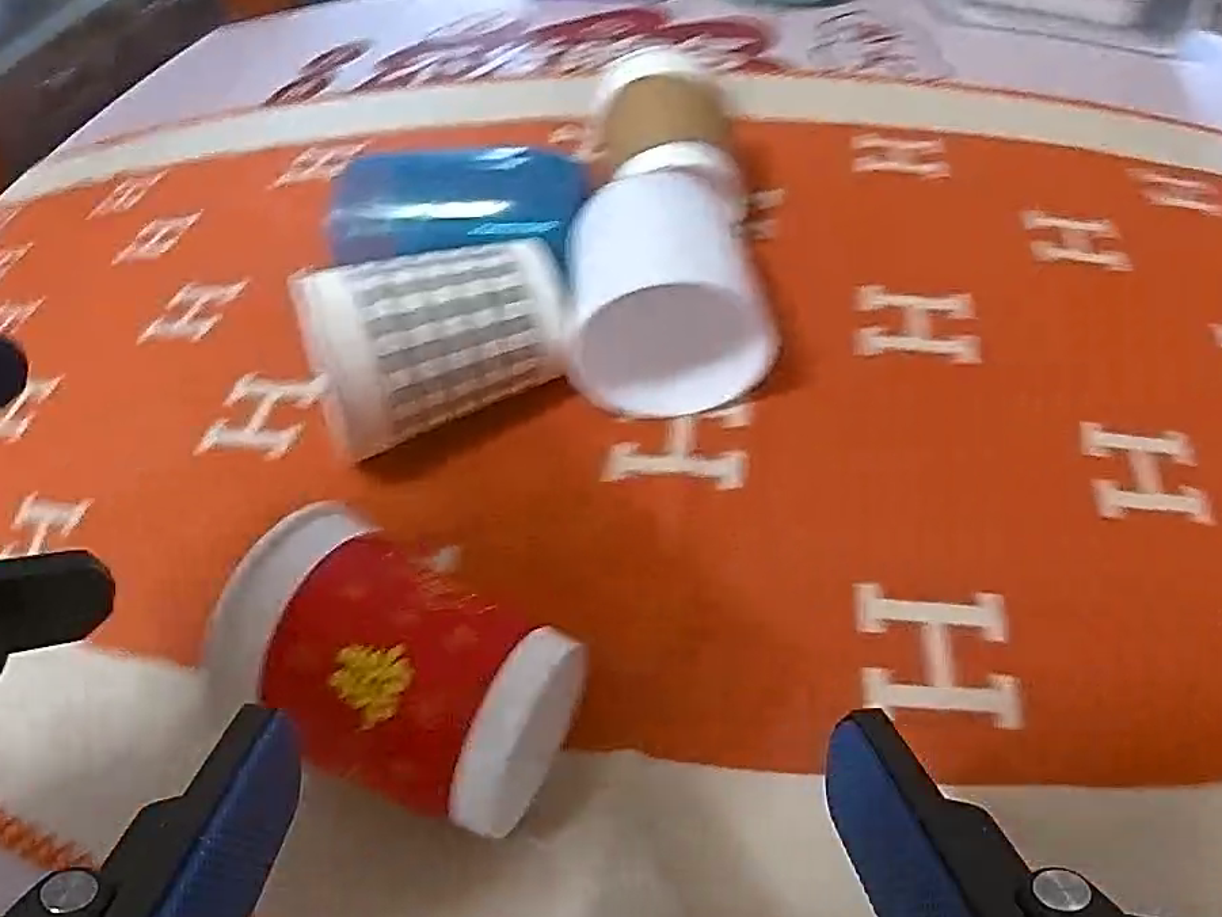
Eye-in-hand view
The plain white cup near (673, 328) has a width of 6 cm.
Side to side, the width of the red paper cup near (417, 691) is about 5 cm.
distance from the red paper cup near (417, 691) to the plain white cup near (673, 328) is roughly 15 cm
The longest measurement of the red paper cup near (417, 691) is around 9 cm.
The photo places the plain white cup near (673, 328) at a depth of 27 cm.
